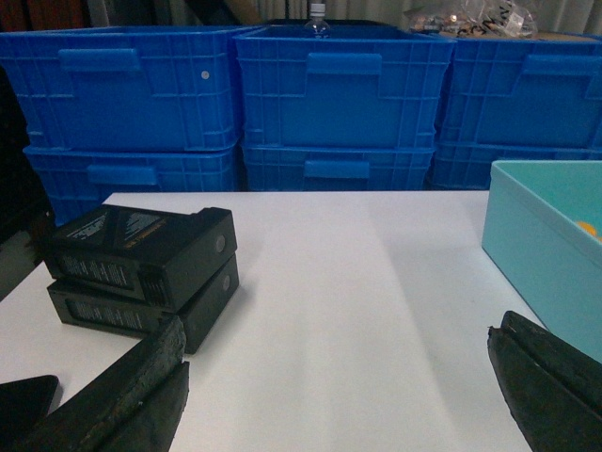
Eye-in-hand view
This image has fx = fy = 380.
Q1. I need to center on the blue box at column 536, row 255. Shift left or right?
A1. right

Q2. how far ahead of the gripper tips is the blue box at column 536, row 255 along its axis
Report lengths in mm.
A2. 204 mm

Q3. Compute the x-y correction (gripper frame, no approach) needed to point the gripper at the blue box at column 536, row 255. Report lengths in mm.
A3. right by 194 mm; down by 116 mm

